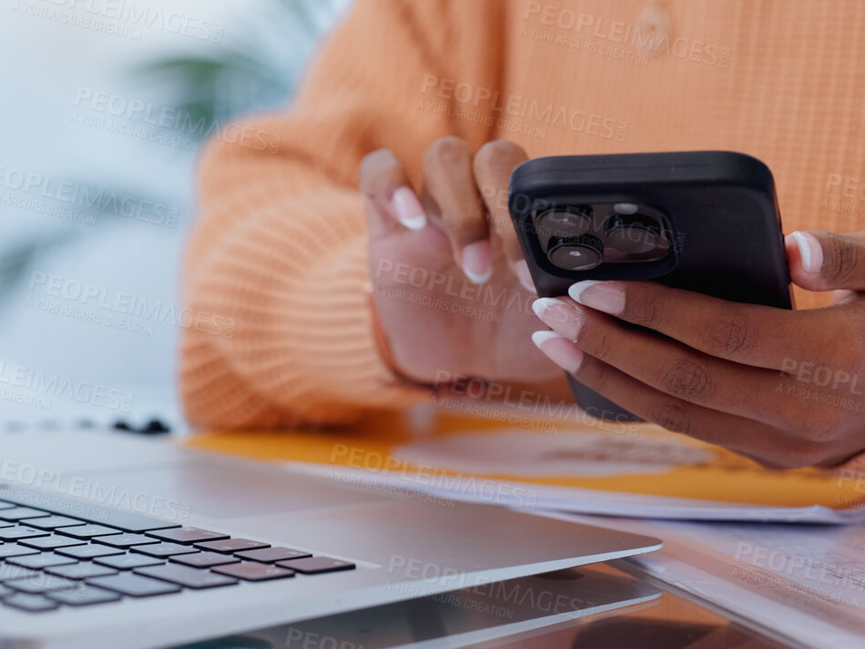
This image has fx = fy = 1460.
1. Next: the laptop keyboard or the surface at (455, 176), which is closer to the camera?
laptop keyboard
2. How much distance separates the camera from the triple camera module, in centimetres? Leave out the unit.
44.2
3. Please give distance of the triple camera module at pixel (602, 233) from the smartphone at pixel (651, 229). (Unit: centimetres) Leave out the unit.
1.5
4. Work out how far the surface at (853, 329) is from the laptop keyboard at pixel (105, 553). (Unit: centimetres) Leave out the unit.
23.9
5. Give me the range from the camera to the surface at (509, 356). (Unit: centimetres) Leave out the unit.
63.5
